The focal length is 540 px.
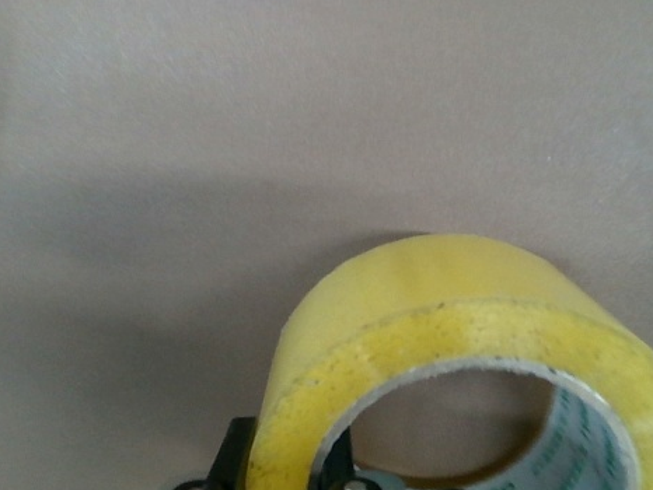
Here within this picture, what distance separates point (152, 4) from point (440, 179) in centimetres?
11.2

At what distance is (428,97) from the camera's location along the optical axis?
0.170m

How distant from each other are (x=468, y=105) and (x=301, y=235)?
6.7 centimetres

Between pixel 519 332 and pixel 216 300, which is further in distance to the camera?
pixel 216 300

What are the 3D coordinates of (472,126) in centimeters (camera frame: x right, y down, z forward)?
(4.6, -3.7, 16.9)

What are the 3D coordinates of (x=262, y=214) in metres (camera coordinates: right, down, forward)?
(-0.022, -0.010, 0.183)

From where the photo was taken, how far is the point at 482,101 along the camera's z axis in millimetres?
168

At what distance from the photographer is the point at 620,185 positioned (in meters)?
0.164

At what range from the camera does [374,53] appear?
171 mm

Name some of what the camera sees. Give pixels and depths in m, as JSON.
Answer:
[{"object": "tape", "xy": [491, 401], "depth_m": 0.181}]

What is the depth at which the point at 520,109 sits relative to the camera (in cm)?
16.6

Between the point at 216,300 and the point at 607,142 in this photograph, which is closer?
the point at 607,142

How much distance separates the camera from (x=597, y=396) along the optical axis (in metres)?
0.121

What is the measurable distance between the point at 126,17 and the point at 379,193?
0.104 metres

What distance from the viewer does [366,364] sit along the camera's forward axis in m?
0.120

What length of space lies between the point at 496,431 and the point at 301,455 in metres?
0.085

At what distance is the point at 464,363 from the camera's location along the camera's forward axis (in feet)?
0.390

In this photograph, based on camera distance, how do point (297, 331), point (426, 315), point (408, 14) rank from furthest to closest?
point (408, 14)
point (297, 331)
point (426, 315)
